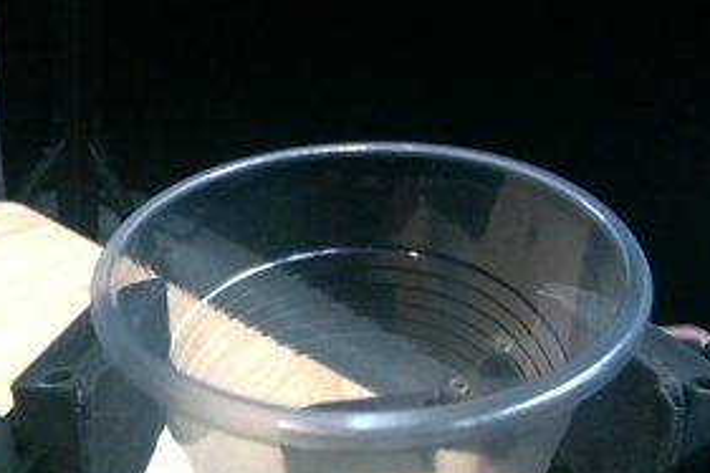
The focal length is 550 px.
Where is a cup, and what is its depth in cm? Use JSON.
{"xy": [372, 299], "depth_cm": 13.7}
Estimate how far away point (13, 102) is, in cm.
131.3
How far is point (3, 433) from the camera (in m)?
0.070
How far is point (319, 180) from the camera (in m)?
0.119
